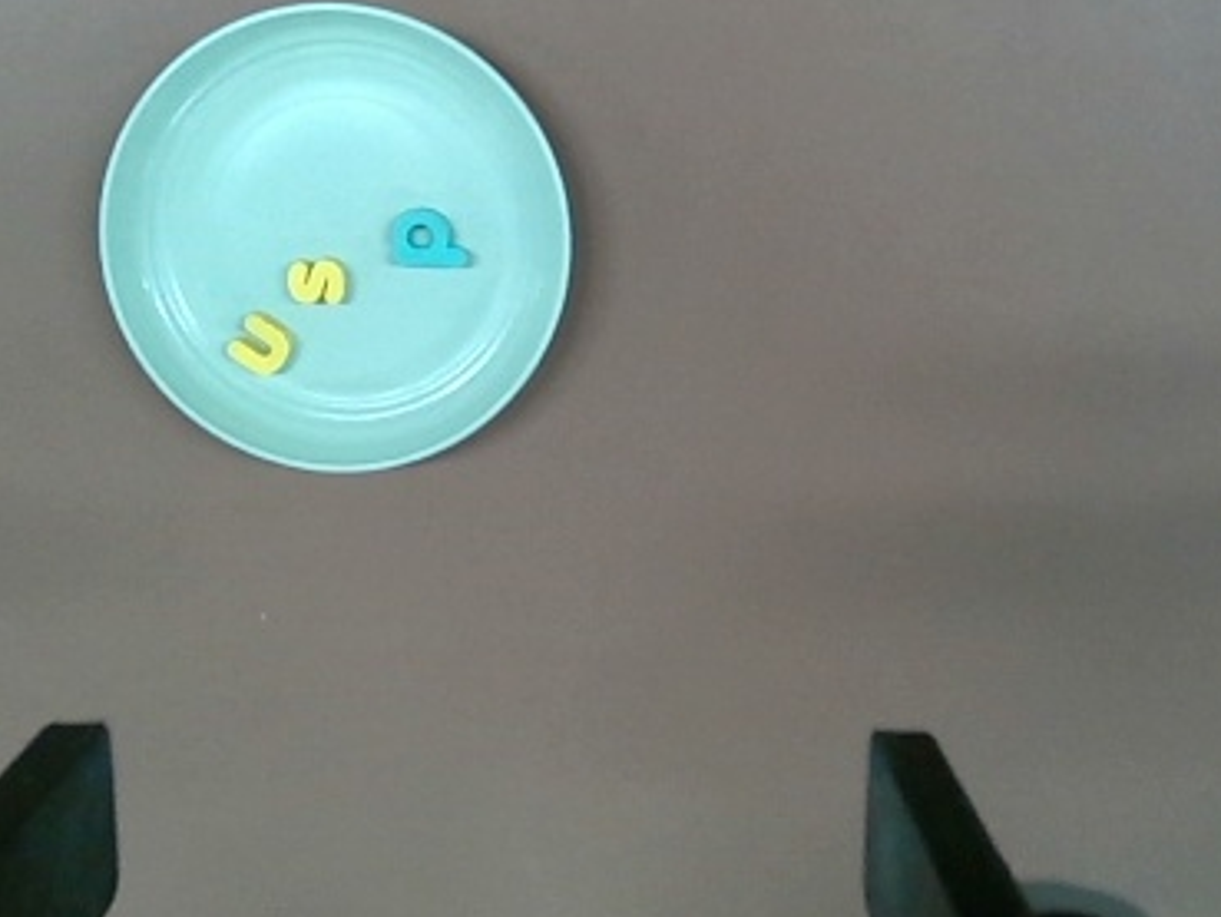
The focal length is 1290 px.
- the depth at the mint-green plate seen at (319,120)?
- approximately 54.8 cm
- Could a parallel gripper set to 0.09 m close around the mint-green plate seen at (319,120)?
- nope
